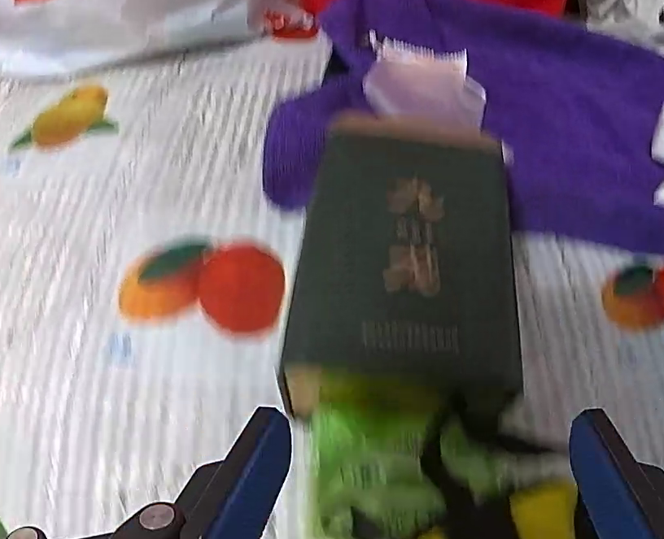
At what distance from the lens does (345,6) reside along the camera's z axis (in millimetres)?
320

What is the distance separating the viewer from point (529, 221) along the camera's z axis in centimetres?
24.8

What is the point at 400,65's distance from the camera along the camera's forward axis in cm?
31.8

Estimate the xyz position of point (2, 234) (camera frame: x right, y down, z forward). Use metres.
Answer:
(-0.199, -0.022, 0.251)

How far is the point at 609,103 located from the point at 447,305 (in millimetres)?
282

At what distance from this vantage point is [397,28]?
0.346 metres

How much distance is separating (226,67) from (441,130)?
19.9 centimetres

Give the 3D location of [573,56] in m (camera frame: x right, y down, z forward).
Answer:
(0.192, -0.181, 0.353)

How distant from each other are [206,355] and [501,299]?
128 mm

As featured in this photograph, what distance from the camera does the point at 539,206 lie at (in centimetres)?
24.0

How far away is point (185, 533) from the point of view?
0.244 feet

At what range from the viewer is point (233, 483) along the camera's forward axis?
88 mm

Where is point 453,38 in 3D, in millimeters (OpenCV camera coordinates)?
(88, -182, 354)

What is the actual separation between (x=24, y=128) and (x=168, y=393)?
237 mm

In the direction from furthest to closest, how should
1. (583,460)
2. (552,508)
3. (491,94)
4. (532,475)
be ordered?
(491,94)
(532,475)
(552,508)
(583,460)

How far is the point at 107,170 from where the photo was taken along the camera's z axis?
277mm

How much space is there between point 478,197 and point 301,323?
0.086m

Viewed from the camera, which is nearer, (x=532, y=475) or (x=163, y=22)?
(x=532, y=475)

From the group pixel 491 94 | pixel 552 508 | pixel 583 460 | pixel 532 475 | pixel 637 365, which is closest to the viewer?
pixel 583 460

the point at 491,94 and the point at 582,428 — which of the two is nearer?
the point at 582,428

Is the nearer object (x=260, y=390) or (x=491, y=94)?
(x=260, y=390)

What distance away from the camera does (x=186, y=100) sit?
12.34 inches

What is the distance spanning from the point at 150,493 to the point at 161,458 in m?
0.016
